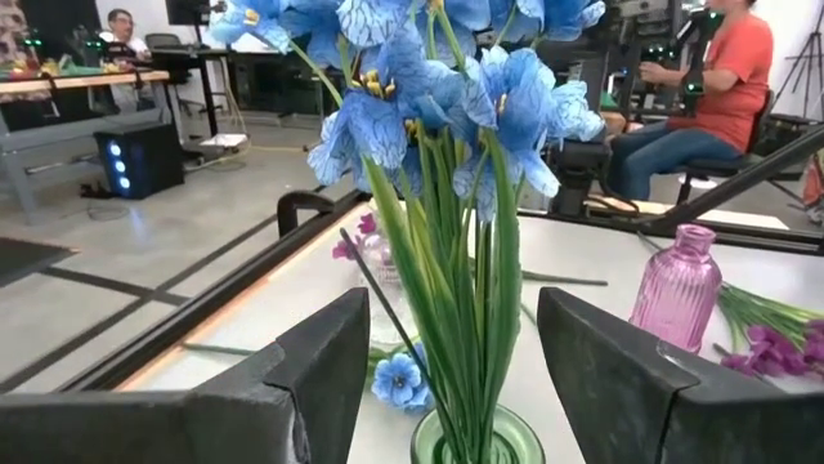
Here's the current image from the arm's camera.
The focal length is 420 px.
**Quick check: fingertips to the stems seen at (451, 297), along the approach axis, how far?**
roughly 15 mm

